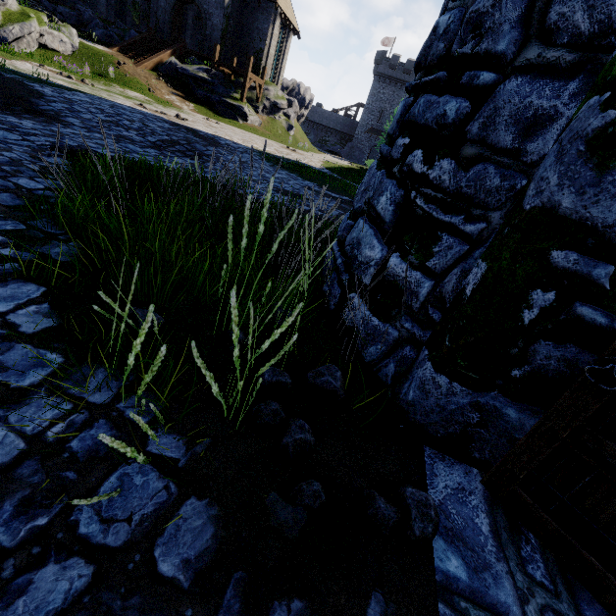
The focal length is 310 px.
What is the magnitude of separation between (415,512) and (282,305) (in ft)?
6.17

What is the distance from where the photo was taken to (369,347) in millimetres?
2871

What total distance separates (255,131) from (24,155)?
2511cm

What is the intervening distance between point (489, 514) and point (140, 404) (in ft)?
7.07

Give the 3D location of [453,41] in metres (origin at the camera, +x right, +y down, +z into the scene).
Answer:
(1.26, -2.30, 2.73)

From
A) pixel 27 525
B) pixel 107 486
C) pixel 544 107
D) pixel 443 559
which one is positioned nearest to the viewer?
pixel 27 525

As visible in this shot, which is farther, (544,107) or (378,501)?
(544,107)

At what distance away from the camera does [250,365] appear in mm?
2336

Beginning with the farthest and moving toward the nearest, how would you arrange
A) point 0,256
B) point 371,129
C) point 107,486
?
point 371,129 > point 0,256 > point 107,486

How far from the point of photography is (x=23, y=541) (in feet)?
3.74

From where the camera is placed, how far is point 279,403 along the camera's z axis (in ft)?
6.89

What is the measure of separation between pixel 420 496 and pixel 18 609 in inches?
68.1

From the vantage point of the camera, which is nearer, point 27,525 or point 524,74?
point 27,525

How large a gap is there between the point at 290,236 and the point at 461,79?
2.64m

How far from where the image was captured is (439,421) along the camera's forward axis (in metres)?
2.10

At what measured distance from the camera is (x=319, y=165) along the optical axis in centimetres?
1917

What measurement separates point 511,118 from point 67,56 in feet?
91.5

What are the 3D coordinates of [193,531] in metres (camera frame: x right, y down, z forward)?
(-0.49, 0.95, 1.33)

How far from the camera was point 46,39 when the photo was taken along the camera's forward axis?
18.7 m

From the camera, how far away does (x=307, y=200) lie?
8977mm

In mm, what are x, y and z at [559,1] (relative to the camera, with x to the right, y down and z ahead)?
(1579, -1923, 1983)

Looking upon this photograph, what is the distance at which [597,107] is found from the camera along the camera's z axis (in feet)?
4.61

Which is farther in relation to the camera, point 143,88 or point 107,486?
point 143,88
